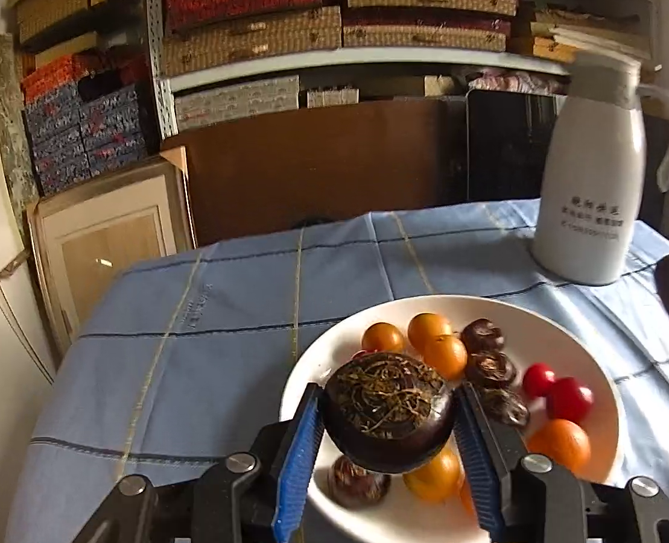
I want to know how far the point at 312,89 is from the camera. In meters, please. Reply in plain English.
Along the camera's viewing axis, the point at 312,89 is 1.075 m out.
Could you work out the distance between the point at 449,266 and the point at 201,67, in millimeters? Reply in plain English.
The straight-line distance between the point at 449,266 and the point at 201,67 is 931 mm.
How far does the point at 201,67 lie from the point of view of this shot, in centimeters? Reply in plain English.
In camera coordinates, the point at 201,67 has a depth of 92.6 cm.
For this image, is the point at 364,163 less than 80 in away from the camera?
yes
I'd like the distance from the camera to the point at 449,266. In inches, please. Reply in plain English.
The point at 449,266 sits 18.3 in from the camera.
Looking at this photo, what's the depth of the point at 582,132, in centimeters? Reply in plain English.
In this image, the depth of the point at 582,132 is roughly 34.0 cm.
